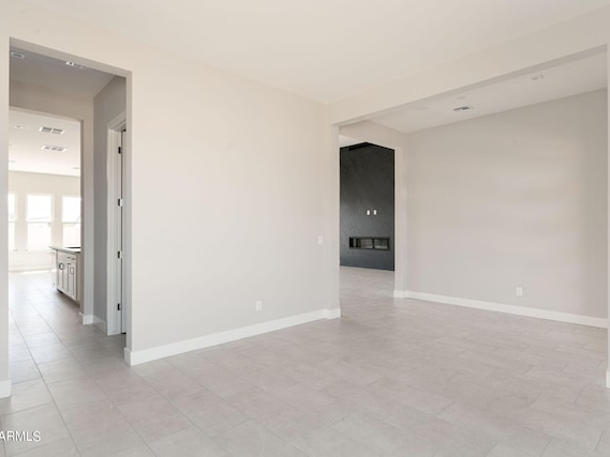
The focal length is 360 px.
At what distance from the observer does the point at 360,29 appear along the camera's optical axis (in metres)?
3.11

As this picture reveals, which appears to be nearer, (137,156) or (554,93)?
(137,156)

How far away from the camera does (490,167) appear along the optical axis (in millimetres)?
5532

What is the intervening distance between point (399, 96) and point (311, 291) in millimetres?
2663

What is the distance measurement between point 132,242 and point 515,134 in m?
5.24

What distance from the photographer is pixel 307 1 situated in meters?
2.72

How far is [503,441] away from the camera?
2.09 metres

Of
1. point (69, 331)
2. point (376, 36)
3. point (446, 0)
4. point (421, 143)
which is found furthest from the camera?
point (421, 143)

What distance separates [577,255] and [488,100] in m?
2.35

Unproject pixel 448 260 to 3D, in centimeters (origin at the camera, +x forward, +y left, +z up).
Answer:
(603, -238, -54)

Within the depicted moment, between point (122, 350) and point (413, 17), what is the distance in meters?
4.08

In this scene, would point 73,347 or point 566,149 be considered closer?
point 73,347

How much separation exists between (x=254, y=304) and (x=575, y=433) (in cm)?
305

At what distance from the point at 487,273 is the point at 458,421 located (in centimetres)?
376

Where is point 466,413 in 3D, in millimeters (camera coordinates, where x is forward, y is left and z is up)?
(2406, -1073, -1231)

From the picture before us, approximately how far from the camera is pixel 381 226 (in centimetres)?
1006

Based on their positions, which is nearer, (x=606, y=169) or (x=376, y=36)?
(x=376, y=36)

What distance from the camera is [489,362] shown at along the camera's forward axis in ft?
11.0

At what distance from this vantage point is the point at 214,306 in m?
3.88

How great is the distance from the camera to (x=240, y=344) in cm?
388

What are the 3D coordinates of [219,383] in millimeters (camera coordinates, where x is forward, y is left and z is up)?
(2887, 682, -1235)

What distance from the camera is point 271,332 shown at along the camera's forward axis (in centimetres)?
433

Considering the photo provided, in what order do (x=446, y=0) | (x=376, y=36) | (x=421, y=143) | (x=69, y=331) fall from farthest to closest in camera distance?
(x=421, y=143), (x=69, y=331), (x=376, y=36), (x=446, y=0)
